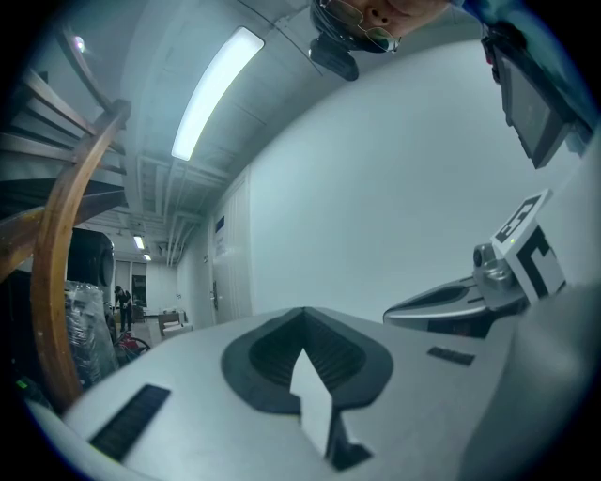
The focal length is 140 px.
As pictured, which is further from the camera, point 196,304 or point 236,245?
point 196,304

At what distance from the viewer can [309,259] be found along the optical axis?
24.54 inches

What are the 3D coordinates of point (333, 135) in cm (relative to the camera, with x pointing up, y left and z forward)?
(51.2, -16.1, 60.4)

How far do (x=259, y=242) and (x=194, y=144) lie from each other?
37.28 inches

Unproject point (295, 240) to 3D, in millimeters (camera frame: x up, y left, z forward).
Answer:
(-6, 29, 687)

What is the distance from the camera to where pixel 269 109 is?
0.933 meters

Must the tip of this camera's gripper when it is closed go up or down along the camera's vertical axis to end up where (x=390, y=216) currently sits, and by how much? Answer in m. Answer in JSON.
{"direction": "up", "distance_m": 0.129}

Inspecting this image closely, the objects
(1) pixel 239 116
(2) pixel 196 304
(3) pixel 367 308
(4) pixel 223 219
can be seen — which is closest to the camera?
(3) pixel 367 308

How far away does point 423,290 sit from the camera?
0.341 metres

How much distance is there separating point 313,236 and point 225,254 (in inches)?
37.09

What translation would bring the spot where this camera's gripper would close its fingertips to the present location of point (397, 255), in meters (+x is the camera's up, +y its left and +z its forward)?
(0.001, -0.304, 0.296)

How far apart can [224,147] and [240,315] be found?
1.559 m

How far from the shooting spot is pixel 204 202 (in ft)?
5.885

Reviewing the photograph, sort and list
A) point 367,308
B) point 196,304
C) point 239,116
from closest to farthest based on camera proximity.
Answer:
point 367,308 < point 239,116 < point 196,304

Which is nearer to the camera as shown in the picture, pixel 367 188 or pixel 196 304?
pixel 367 188

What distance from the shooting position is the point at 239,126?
1.024 metres

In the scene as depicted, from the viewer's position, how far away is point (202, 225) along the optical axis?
1883 mm

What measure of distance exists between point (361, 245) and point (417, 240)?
0.622 feet

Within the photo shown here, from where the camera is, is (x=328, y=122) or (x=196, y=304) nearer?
(x=328, y=122)

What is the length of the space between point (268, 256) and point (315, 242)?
0.334m

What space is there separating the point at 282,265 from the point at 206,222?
1.658 m

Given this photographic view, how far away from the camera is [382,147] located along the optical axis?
1.497 feet

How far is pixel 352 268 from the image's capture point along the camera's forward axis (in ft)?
1.635

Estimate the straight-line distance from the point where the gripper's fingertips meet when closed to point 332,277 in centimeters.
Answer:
45.9

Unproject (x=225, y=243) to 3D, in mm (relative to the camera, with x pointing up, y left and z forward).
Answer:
(-46, 696, 1218)

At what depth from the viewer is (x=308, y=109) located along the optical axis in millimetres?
737

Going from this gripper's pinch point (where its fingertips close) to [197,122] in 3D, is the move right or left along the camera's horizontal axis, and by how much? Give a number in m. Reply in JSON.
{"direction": "left", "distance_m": 0.716}
